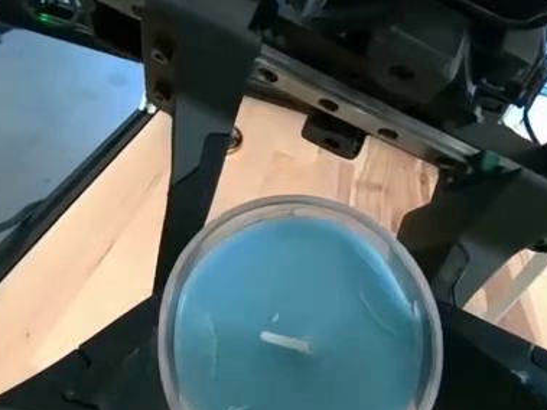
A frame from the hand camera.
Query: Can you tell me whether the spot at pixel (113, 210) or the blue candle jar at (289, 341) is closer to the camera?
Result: the blue candle jar at (289, 341)
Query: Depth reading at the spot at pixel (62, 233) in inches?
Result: 14.0in
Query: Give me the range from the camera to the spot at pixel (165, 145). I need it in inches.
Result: 18.9in
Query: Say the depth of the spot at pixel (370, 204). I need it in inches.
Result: 19.1in
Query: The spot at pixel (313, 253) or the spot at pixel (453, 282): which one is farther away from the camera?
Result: the spot at pixel (453, 282)
